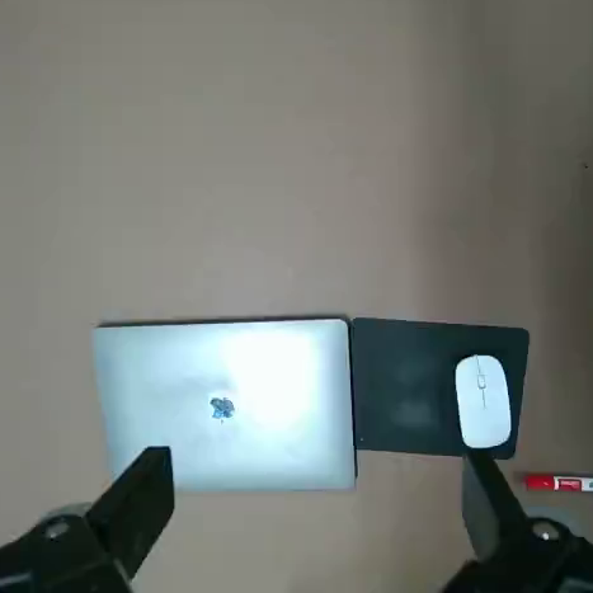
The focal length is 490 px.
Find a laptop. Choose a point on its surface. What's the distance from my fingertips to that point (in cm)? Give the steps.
Where the fingertips would meet: at (321, 455), depth: about 15.6 cm
Laptop: at (248, 399), depth: about 58.5 cm
Ahead = object depth - fingertip depth = 58.5 - 15.6 = 42.9 cm
Right of the fingertips: about -11.0 cm
Down from the fingertips: about 7.3 cm
Distance = sqrt(ahead^2 + right^2 + down^2) = sqrt(42.9^2 + (-11.0)^2 + 7.3^2) = 44.9 cm
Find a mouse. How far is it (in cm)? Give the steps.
Position in the image: (485, 412)
Opposite edges: (478, 356), (488, 447)
Size in the image = sqrt((488 - 478)^2 + (447 - 356)^2) = 92 px
Actual size: about 10.9 cm
Distance = focal length * actual size / size in the image = 490 * 10.9 / 92 = 58.1 cm
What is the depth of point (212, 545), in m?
0.632
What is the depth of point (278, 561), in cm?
63.2
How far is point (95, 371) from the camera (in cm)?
59.9
